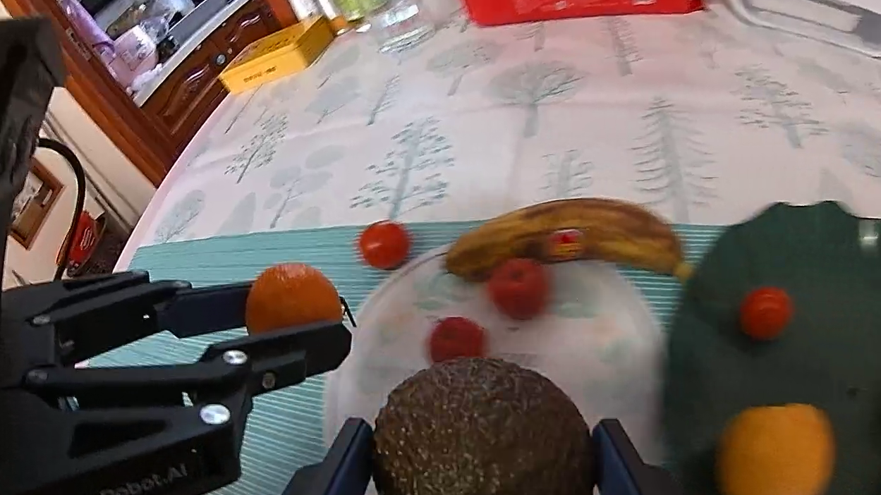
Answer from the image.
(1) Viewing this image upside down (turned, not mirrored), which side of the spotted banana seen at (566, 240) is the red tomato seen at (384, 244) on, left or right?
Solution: Right.
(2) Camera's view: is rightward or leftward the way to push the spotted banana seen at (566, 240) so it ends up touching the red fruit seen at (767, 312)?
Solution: Rightward.
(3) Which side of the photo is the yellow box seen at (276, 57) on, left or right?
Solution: Left.
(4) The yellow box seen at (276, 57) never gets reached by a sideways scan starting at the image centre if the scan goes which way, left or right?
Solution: Right.
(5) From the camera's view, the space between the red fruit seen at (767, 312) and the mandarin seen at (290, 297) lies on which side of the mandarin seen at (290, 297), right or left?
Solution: Right.
